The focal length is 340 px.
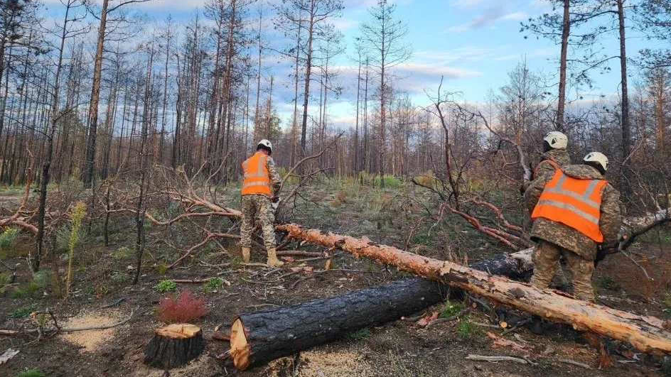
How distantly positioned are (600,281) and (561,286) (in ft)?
3.45

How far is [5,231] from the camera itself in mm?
6541

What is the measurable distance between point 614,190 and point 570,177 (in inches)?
16.5

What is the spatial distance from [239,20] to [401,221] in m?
16.4

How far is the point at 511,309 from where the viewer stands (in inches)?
154

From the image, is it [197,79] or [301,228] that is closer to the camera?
[301,228]

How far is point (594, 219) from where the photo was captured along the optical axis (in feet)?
11.2

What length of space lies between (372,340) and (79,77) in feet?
101

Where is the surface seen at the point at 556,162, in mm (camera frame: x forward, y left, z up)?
(4284, -2777, 330)

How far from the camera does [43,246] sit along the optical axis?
6107mm

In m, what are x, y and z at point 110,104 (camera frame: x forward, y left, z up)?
(31.34, 20.74, 7.72)

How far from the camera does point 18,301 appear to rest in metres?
4.16

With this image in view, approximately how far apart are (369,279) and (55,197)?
7.00 m

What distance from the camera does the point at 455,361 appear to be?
2939 mm

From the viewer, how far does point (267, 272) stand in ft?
17.7

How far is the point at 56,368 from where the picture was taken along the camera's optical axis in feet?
9.07

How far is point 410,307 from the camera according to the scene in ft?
12.6

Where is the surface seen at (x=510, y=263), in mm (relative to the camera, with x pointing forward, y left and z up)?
(4748, -2446, -1043)

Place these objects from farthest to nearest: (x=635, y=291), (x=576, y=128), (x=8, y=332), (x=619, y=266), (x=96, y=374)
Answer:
(x=576, y=128) > (x=619, y=266) > (x=635, y=291) > (x=8, y=332) > (x=96, y=374)

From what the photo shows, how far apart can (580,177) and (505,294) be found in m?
1.42

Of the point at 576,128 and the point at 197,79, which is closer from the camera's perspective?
the point at 576,128

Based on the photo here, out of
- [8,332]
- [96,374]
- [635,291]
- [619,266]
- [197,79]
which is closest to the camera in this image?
[96,374]
